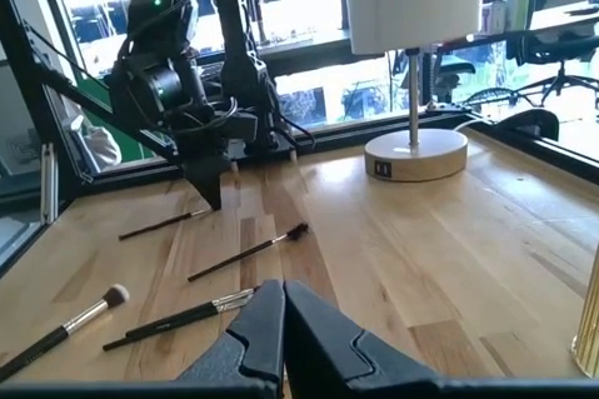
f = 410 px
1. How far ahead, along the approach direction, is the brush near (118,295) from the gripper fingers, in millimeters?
266 millimeters.
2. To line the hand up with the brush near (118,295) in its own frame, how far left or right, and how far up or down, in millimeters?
The gripper should go 143 millimeters to the left and 155 millimeters down.
